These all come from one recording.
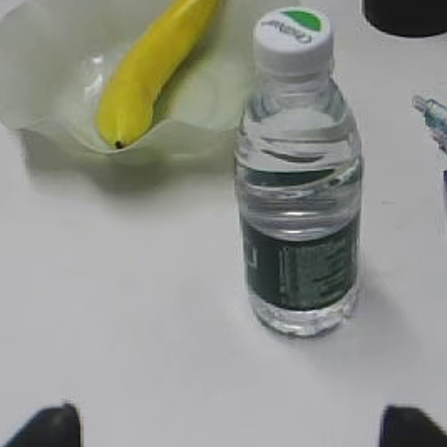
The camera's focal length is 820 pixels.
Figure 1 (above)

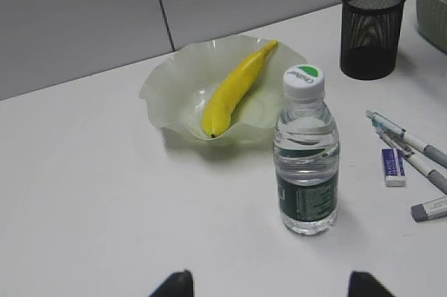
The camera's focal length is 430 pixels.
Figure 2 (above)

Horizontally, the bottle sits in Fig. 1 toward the right.
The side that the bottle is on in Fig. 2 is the right.
